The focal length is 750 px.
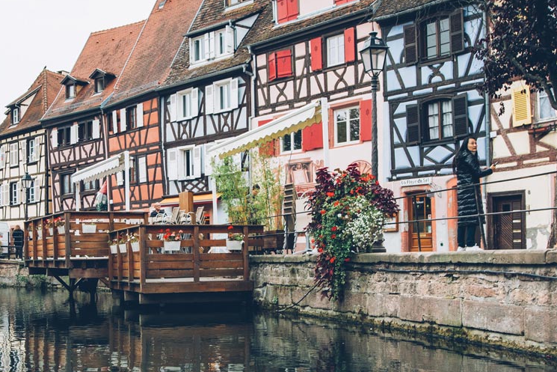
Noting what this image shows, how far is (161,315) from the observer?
55.4 feet

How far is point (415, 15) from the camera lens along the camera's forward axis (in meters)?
23.9

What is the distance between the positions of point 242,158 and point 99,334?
13.3 meters

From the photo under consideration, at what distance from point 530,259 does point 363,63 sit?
15.0 m

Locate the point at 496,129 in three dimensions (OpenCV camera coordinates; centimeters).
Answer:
(583, -147, 2216)

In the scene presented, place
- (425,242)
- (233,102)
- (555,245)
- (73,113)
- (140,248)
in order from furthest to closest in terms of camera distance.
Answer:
(73,113) → (233,102) → (425,242) → (140,248) → (555,245)

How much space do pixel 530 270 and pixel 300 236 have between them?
453 inches

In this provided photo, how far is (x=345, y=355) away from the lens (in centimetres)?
1063

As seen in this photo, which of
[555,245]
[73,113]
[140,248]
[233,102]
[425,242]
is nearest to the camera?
[555,245]

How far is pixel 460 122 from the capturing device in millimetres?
23118

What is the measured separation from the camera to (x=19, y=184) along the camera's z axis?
41802 millimetres

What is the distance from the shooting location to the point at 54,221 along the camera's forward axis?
20503mm

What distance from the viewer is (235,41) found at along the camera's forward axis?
29.9 m

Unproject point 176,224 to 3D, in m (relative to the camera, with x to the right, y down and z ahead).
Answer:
(-2.32, 0.87, 16.68)

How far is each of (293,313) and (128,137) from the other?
18771 mm

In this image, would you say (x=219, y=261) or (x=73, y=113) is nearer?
(x=219, y=261)

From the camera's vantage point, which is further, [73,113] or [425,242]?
[73,113]

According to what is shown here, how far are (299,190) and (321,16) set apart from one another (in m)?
6.02

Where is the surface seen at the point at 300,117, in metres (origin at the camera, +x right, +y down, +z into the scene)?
(0.49, -1.72, 19.71)

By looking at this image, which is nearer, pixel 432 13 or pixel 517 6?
pixel 517 6

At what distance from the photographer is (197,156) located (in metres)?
30.1

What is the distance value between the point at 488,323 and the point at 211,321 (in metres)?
6.01

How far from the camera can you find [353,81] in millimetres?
25804
